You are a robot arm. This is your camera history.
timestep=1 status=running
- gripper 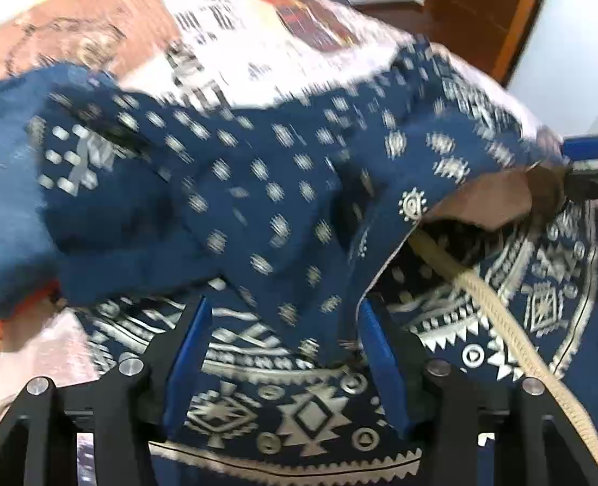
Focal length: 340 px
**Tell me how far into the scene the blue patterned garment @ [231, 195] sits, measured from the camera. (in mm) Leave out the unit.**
216

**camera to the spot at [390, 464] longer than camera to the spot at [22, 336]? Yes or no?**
No.

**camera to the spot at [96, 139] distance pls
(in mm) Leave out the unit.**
200

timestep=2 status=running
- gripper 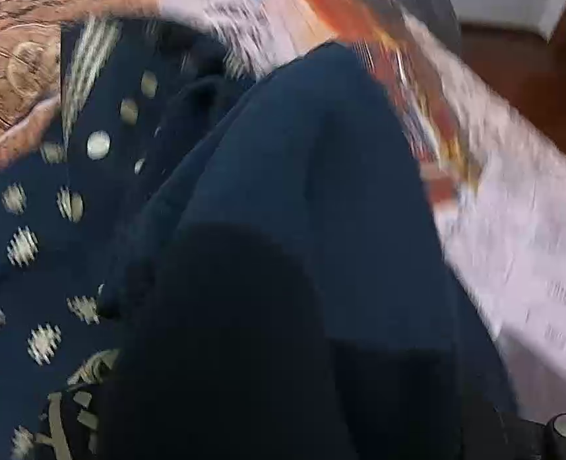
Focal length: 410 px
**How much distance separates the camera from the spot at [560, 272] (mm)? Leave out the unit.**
212

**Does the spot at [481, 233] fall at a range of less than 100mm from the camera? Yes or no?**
No.

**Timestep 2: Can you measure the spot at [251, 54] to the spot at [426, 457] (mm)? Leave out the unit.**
315

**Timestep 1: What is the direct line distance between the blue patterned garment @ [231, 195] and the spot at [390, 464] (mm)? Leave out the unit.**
184

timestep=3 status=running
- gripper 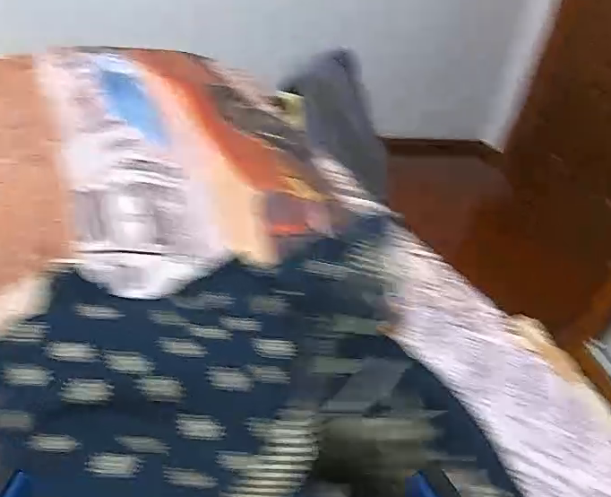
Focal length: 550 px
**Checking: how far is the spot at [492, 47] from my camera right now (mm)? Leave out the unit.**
1891

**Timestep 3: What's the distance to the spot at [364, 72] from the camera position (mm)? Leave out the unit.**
1690

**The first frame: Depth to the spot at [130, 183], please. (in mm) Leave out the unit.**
209

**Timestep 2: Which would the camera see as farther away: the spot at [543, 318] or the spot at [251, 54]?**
spot at [251, 54]

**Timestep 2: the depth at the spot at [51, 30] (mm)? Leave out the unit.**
329

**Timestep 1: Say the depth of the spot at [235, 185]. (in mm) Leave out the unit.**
219

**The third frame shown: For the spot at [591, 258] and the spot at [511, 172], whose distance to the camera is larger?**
spot at [511, 172]

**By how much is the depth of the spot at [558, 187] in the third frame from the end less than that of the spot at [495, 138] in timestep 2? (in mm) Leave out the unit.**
146

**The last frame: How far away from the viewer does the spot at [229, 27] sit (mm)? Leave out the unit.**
1373

